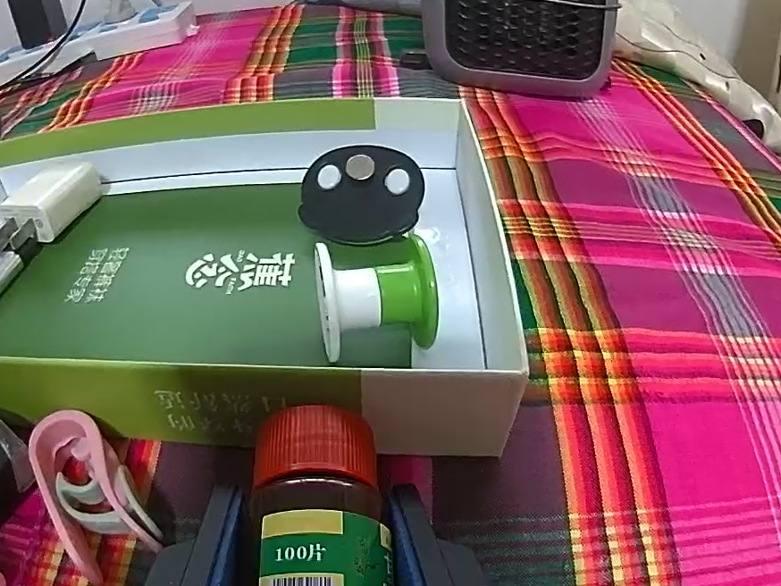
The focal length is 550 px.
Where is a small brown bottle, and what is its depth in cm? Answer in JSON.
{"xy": [314, 550], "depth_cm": 9.2}
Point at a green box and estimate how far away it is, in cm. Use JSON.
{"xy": [458, 393], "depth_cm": 11.8}
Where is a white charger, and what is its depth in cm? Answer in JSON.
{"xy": [56, 196], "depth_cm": 21.3}
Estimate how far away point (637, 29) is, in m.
0.33
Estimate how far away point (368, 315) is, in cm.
14.9
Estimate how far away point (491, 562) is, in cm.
12.1
